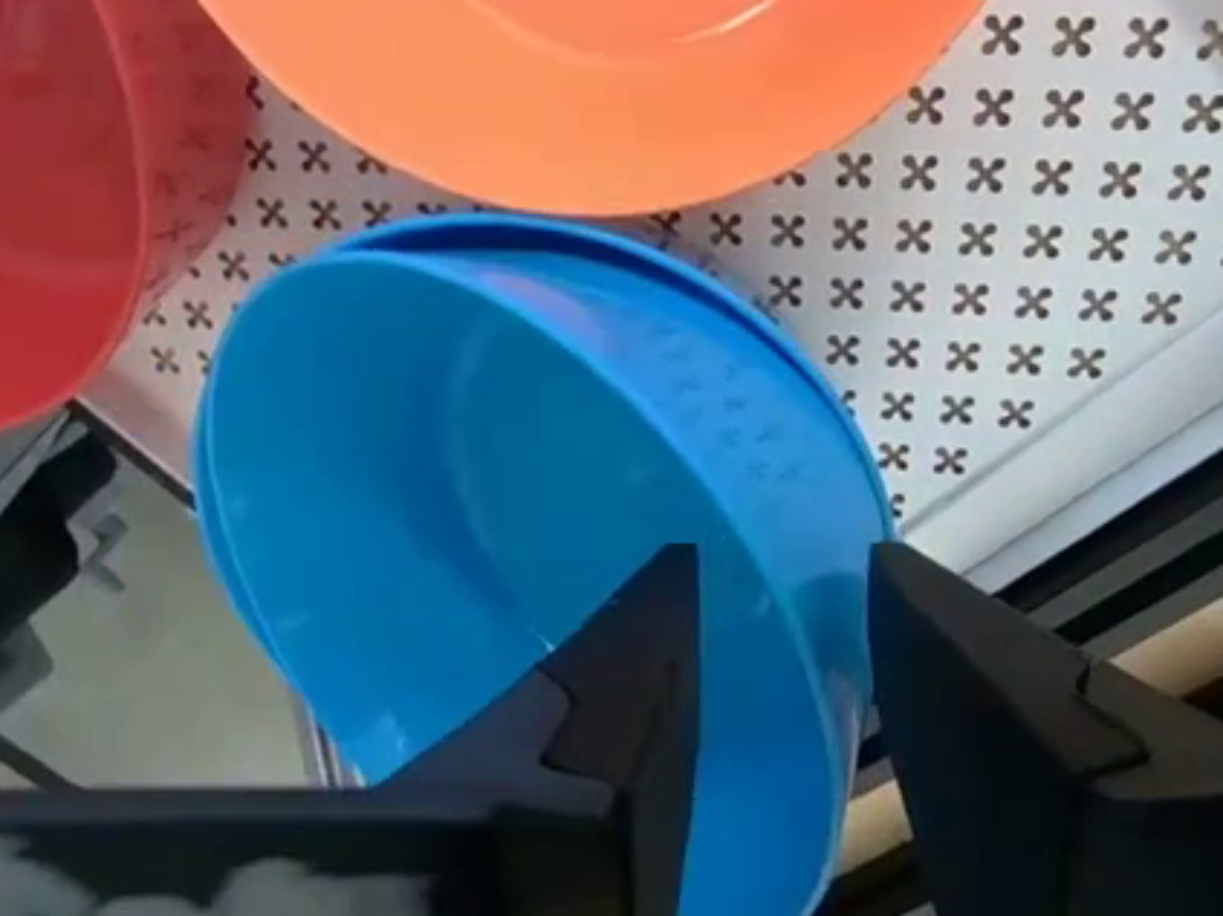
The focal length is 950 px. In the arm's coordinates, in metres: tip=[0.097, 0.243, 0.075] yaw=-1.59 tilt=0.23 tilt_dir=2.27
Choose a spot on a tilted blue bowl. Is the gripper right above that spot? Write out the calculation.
Tilted blue bowl: pixel (521, 538)
Where the gripper would land: (808, 594)
Offset right in the picture: about -0.058 m
Offset up in the picture: about -0.038 m (measured in the arm's xy plane; from this camera angle, the point appears above the landing spot)
Picture right, in the arm's axes = (cos(yaw), sin(yaw)) = (cos(-1.59), sin(-1.59)) = (-0.019, -1.000)
Picture up, in the arm's axes = (-sin(yaw), cos(yaw)) = (1.000, -0.019)
Move = offset right * picture right + offset up * picture up = -0.058 * (-0.019, -1.000) + (-0.038) * (1.000, -0.019) = (-0.037, 0.059) m
Goal = tip + move = (0.097, 0.243) + (-0.037, 0.059) = (0.060, 0.302) m
Length of the move = sqrt((-0.037)^2 + 0.059^2) = 0.070 m
Lined up (within 0.02 m)? 0.070 >= 0.02, so no
